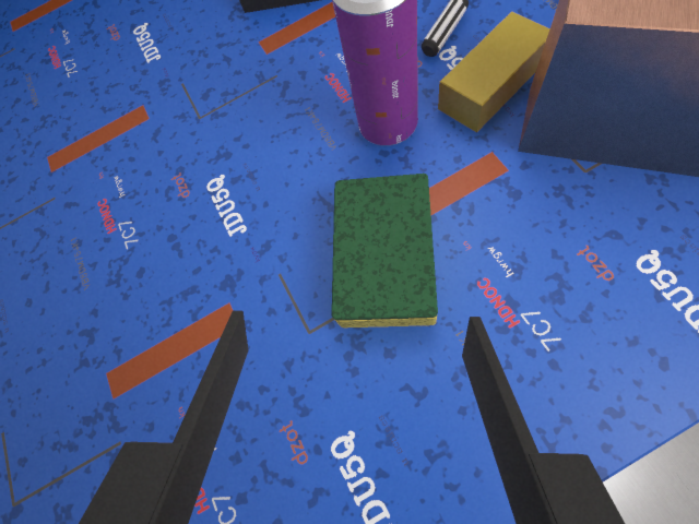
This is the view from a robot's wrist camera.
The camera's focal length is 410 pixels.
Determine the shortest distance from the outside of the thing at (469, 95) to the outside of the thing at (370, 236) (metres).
0.073 meters.
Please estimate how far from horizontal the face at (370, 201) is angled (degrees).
0°.
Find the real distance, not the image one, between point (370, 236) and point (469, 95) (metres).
0.142 meters.
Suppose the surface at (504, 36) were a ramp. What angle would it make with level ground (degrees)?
0°.
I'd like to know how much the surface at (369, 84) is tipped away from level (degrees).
90°.
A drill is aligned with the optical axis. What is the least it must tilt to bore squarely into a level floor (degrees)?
23°.
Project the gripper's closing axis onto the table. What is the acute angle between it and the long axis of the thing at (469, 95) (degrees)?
47°.
